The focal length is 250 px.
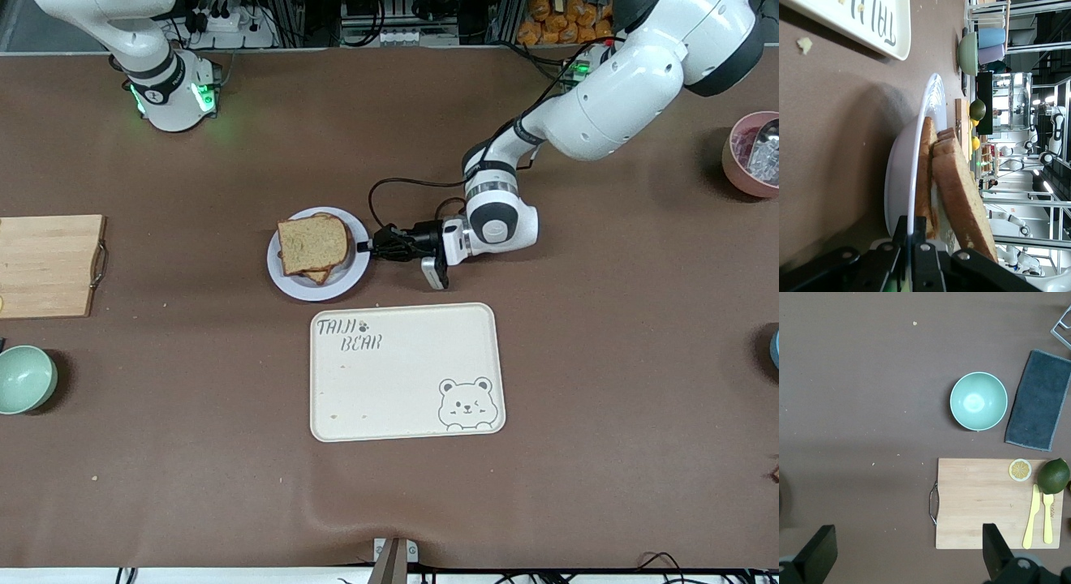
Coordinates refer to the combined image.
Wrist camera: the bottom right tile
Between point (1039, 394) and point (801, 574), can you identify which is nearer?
point (801, 574)

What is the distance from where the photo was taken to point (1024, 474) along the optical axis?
0.628 meters

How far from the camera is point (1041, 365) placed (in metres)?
0.611

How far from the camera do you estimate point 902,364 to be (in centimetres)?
60.5

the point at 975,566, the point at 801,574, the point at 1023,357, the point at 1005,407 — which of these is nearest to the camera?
the point at 801,574

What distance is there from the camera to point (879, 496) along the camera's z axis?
0.631 m

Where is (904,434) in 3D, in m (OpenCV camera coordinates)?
(-0.050, -0.009, 0.621)

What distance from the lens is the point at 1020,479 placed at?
0.629 metres

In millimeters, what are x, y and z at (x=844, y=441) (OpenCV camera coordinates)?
(-200, 9, 616)

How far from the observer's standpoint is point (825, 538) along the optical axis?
0.134m

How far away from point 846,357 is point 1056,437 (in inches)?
22.22

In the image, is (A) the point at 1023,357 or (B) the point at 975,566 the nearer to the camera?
(A) the point at 1023,357

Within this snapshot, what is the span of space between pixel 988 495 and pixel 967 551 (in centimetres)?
16.3

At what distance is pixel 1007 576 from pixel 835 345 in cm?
62.2

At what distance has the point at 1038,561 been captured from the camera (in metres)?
0.660

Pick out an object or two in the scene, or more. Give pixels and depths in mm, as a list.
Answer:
- cutting board (989, 506): 633 mm

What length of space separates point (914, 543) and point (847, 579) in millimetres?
199

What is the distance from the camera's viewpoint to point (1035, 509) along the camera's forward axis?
63.6 centimetres
